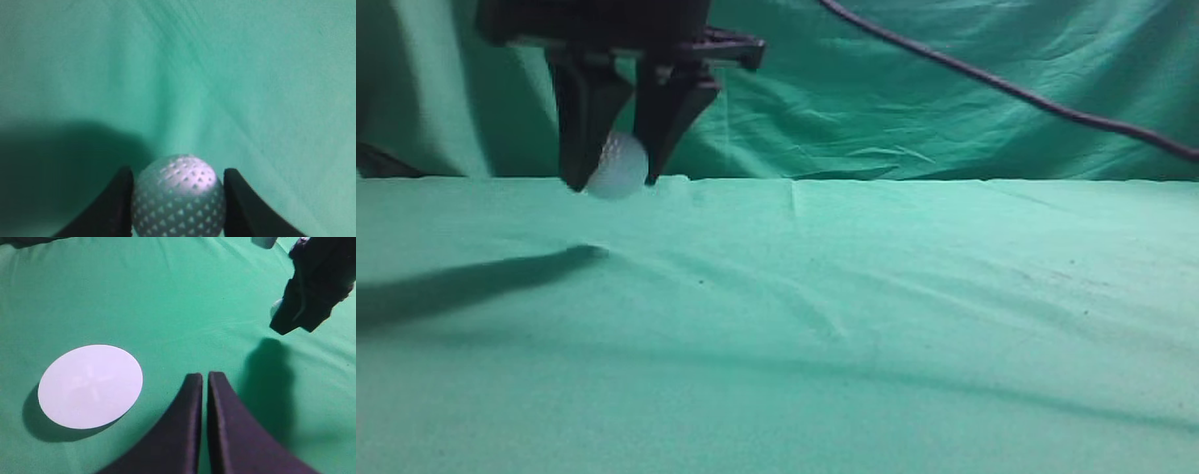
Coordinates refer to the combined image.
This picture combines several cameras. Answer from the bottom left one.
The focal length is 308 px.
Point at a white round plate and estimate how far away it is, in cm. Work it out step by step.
Location: (90, 385)
Edge pixels: (38, 387), (141, 387)
Size in the image = 141 - 38 = 103 px
Physical size ~ 11.8 cm
Distance = focal length * physical size / size in the image = 308 * 11.8 / 103 = 35.3 cm
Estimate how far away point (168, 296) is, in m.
0.504
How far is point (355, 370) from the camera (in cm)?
38.0
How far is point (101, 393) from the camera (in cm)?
36.5
